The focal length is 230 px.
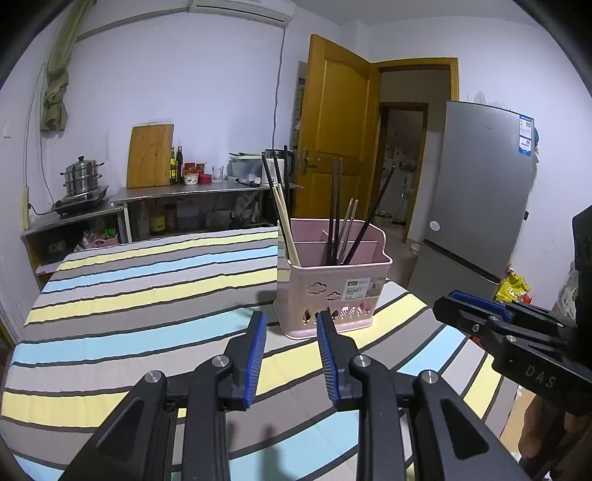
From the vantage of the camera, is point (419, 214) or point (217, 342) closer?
point (217, 342)

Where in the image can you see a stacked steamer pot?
(81, 175)

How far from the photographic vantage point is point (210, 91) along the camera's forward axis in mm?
1245

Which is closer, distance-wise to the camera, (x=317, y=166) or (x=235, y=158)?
(x=235, y=158)

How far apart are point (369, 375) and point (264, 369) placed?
206mm

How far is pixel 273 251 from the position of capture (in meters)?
0.547

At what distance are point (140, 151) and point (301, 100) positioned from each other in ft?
4.282

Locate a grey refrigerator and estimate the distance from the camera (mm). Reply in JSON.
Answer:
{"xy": [481, 192], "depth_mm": 734}

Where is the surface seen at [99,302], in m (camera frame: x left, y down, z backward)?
(0.340, 0.078, -0.286)

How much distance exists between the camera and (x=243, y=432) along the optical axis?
0.551ft

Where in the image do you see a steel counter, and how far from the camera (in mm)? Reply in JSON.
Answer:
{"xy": [207, 190], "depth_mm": 1148}

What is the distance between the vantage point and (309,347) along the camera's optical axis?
284mm

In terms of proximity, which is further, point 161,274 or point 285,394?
point 161,274

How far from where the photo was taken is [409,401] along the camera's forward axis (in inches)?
2.41

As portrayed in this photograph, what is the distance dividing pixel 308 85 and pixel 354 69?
1.758 feet

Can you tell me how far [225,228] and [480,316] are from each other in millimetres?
1561

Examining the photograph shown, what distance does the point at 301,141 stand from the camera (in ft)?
4.734

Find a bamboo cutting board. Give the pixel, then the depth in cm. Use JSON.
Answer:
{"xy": [149, 155], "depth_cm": 118.4}

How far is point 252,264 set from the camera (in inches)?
18.84

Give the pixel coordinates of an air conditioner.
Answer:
(241, 9)

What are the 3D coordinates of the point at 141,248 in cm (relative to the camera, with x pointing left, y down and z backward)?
(38.9, -2.5, -49.0)

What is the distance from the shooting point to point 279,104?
1.554 metres
